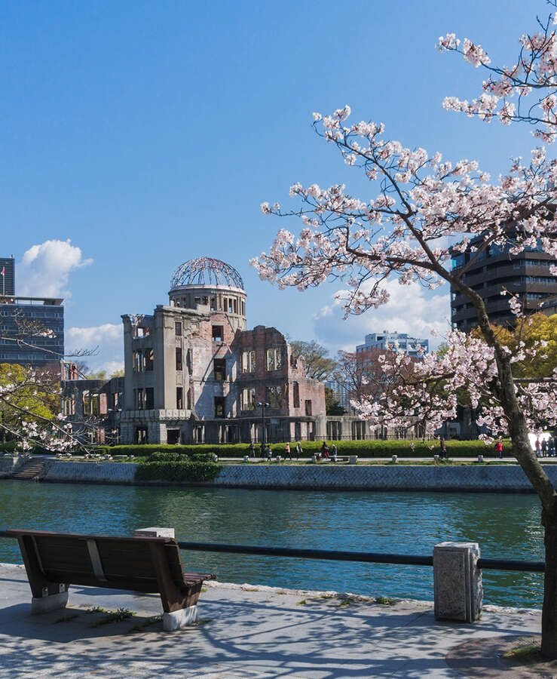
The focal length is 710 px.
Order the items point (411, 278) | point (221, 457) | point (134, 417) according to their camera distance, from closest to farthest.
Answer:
point (411, 278)
point (221, 457)
point (134, 417)

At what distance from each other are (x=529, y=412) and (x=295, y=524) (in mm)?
19398

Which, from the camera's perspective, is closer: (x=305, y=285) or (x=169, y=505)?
(x=305, y=285)

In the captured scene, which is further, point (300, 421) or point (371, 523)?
point (300, 421)

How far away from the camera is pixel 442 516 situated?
29453 millimetres

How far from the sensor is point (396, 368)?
36.0 feet

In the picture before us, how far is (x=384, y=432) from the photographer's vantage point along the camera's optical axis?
6725cm

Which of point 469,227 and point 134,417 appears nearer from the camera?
point 469,227

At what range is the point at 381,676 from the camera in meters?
6.36

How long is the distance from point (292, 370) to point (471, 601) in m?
61.6

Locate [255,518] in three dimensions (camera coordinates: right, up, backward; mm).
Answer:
(-1005, -7698, -30703)

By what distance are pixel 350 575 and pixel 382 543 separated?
683cm

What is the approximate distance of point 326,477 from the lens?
42406mm

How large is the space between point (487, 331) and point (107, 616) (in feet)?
18.2

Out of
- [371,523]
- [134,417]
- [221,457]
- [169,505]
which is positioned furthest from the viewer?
[134,417]

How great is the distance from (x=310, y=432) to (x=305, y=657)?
6183 cm

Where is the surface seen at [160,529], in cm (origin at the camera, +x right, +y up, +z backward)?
(-168, -268, -1011)

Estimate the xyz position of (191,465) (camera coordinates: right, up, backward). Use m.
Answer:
(-5.80, -8.37, -47.34)

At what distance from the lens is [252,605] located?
9.11 meters

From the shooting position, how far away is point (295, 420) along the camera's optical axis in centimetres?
6406

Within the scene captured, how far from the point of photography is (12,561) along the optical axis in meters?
20.3

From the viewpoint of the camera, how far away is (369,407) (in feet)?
40.4

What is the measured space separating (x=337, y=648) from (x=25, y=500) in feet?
123
